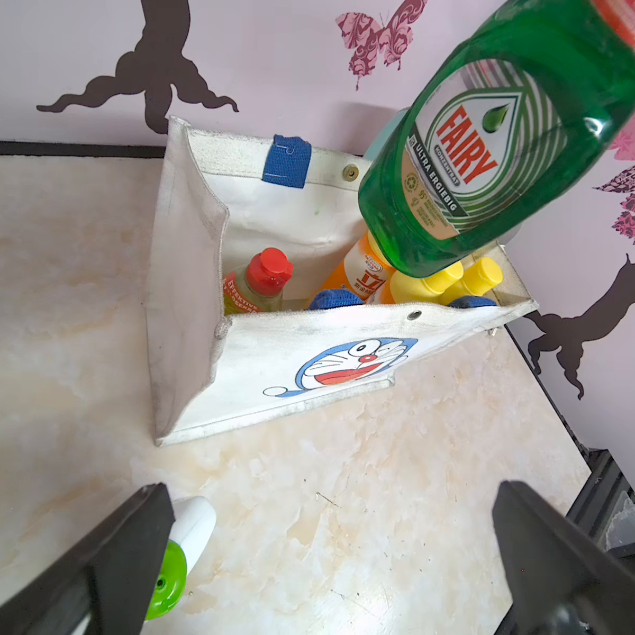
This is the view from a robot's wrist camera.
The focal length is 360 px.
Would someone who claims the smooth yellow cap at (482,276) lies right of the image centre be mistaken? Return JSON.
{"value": "no"}
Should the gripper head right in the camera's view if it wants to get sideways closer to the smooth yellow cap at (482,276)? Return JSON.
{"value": "yes"}
